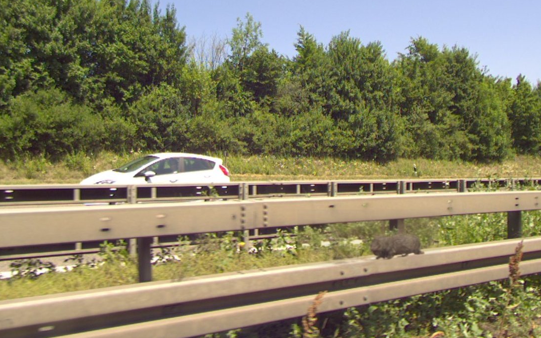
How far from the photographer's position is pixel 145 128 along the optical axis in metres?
27.2

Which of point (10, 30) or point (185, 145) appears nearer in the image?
point (10, 30)

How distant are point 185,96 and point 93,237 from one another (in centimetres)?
2667

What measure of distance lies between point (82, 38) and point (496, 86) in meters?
39.4

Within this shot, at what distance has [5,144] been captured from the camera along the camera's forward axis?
23.3 meters

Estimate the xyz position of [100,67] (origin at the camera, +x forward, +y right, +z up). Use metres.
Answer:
(26.68, -9.58, 5.51)

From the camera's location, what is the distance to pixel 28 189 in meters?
4.55

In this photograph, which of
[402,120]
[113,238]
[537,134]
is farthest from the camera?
[537,134]

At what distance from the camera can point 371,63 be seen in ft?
122

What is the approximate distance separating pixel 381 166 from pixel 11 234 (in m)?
34.9

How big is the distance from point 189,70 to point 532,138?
3843 cm

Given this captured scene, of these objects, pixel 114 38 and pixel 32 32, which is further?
pixel 114 38

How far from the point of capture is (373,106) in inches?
1465

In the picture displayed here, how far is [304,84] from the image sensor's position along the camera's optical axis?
3547 cm

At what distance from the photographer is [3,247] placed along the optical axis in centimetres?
241

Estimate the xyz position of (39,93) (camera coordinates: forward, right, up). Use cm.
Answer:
(2373, -1166, 368)

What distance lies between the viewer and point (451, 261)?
13.7 ft

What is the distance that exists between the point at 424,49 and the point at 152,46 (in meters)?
26.8

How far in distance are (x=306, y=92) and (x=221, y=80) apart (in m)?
7.07

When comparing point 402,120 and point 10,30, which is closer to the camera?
point 10,30

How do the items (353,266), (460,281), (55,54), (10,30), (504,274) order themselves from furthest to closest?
(55,54), (10,30), (504,274), (460,281), (353,266)

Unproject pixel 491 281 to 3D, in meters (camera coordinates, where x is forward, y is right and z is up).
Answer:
(4.77, 2.04, -1.00)

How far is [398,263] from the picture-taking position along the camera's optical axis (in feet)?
12.1
